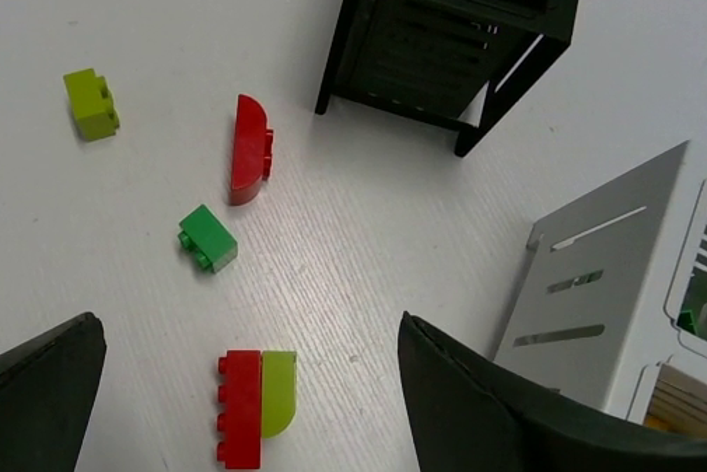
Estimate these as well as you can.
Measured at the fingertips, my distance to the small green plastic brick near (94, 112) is 9.4 inches.
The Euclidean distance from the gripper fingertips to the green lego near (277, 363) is 6.4 inches.
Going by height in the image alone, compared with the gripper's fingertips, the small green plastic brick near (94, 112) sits higher.
